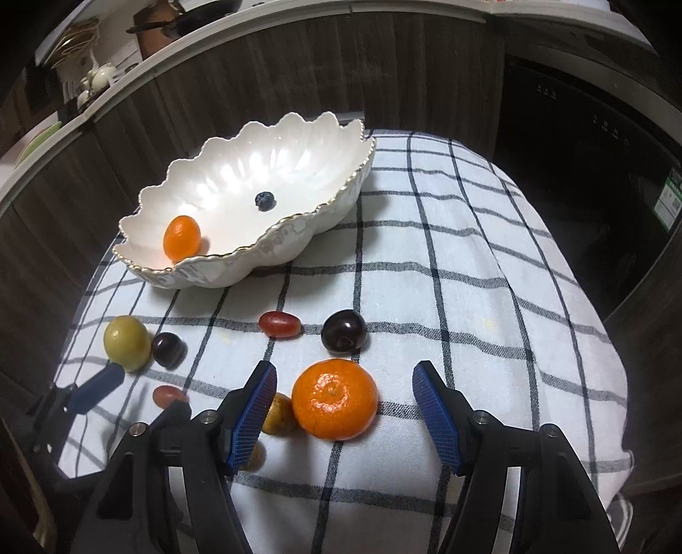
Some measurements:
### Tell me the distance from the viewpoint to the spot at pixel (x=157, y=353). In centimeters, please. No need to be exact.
16 cm

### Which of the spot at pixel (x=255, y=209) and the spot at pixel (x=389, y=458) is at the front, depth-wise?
the spot at pixel (x=389, y=458)

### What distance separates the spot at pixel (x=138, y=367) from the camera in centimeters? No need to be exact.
16 cm

